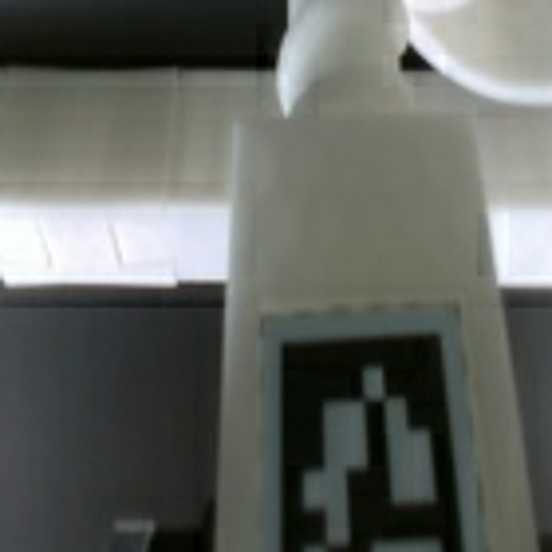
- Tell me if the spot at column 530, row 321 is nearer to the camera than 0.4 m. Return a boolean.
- True
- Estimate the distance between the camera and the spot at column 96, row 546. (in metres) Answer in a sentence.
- In camera coordinates, the spot at column 96, row 546 has a depth of 0.364 m.
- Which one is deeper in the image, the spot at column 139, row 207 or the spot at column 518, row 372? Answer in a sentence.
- For the spot at column 518, row 372 versus the spot at column 139, row 207, the deeper object is the spot at column 518, row 372.
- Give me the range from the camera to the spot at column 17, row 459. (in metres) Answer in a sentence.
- The photo places the spot at column 17, row 459 at a depth of 0.319 m.
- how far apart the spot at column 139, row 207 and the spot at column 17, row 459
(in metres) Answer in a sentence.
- From the spot at column 139, row 207 to the spot at column 17, row 459 it is 0.179 m.
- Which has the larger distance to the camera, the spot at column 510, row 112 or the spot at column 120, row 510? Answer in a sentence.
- As for the spot at column 510, row 112 and the spot at column 120, row 510, the farther away is the spot at column 120, row 510.
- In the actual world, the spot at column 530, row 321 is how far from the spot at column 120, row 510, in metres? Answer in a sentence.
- The direct distance between the spot at column 530, row 321 and the spot at column 120, row 510 works out to 0.217 m.
